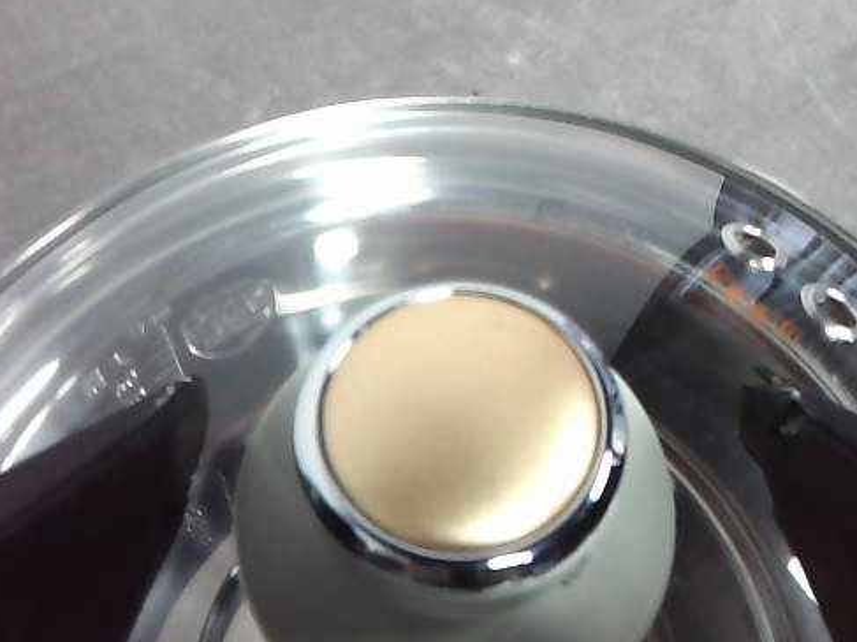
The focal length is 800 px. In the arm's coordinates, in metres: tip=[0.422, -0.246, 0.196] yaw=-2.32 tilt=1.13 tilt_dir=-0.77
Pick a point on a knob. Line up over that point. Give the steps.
Knob: pixel (460, 419)
Where the gripper would land: (477, 396)
Gap right in the picture ≈ -0.003 m
Gap up in the picture ≈ -0.015 m
Picture right, in the arm's axes = (cos(yaw), sin(yaw)) = (cos(-2.32), sin(-2.32)) = (-0.681, -0.732)
Picture up, in the arm's axes = (-sin(yaw), cos(yaw)) = (0.732, -0.681)
Move = gap right × picture right + gap up × picture up = -0.003 × (-0.681, -0.732) + (-0.015) × (0.732, -0.681) = (-0.009, 0.012) m
Target = tip + move = (0.422, -0.246) + (-0.009, 0.012) = (0.413, -0.234) m
Distance to move = √((-0.009)² + 0.012²) = 0.015 m
Lined up already (within 0.02 m)? 0.015 < 0.02, so yes
